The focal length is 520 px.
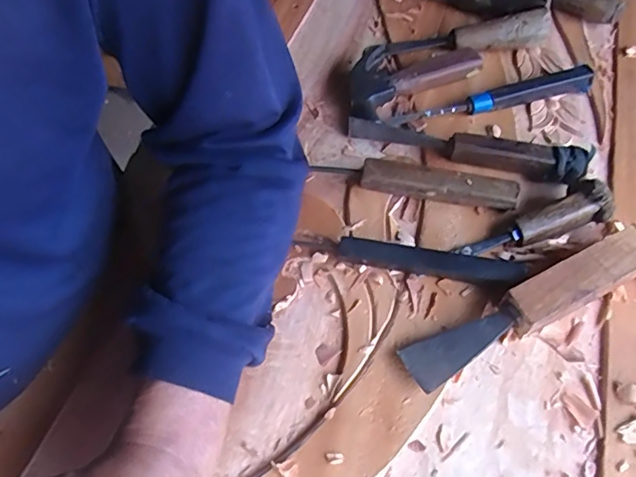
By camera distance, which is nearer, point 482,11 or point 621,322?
point 621,322

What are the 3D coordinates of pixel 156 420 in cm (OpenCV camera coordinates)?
(-9.2, 10.3, 30.6)

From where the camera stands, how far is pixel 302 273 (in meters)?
0.431

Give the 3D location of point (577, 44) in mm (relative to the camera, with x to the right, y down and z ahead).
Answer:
(300, -223, 574)

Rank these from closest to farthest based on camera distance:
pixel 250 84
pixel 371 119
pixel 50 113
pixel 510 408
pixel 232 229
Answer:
pixel 50 113, pixel 250 84, pixel 232 229, pixel 510 408, pixel 371 119

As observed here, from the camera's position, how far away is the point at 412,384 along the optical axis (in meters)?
0.376

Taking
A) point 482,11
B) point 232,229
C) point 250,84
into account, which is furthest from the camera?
point 482,11

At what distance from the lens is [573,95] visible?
0.531 m

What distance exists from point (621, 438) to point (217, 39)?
0.368 meters

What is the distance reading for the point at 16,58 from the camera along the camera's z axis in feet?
0.725

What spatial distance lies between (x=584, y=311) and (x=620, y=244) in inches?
2.40

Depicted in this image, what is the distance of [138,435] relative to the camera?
0.302 m

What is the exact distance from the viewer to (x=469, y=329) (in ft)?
1.274

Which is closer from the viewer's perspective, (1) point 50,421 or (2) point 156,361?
(2) point 156,361

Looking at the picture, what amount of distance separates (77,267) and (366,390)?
0.730ft

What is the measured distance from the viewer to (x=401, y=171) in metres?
0.449

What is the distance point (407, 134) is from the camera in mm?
494

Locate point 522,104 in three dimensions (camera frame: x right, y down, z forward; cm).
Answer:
(21.4, -14.0, 52.7)

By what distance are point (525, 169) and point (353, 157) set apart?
16.1 centimetres

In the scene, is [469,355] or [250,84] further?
[469,355]

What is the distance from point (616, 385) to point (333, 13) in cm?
49.2

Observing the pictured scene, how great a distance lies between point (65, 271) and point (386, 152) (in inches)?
11.58

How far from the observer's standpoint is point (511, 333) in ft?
1.296
